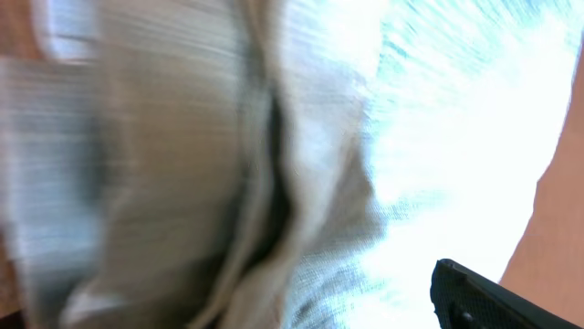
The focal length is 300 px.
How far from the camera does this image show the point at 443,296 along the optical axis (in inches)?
3.49

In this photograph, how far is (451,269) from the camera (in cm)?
8.5

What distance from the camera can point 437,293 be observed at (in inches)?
3.64
